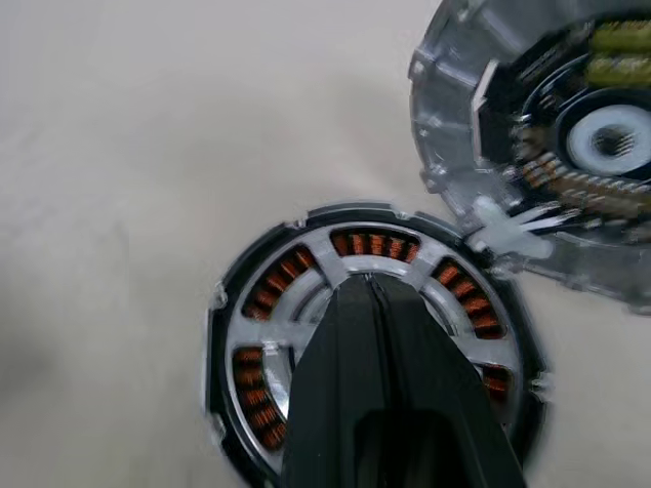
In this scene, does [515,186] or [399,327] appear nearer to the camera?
[399,327]

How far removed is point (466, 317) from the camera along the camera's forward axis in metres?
0.11

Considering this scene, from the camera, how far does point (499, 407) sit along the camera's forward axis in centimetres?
9.7

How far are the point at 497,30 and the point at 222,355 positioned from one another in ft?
0.36

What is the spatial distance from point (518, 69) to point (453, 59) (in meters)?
0.02

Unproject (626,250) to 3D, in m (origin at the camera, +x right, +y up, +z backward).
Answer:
(0.079, -0.002, -0.105)

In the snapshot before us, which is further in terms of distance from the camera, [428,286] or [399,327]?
[428,286]

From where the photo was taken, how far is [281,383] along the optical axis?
0.333 feet

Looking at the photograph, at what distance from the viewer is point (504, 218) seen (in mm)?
108

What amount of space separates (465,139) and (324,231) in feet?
0.15

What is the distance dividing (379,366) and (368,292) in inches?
0.87

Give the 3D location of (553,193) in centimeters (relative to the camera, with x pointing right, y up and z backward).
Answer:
(6.3, 1.4, -11.1)

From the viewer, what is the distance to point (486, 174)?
4.35 inches

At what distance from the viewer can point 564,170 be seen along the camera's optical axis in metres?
0.11

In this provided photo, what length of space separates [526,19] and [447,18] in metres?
0.02

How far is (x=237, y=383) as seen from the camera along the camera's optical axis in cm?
10.0

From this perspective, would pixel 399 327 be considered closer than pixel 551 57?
Yes

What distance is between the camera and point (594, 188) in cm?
10.7

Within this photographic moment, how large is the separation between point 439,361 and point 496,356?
4.6 cm

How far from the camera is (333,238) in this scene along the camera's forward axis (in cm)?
11.6

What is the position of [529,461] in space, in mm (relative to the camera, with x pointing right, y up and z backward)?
(48, -51, -94)
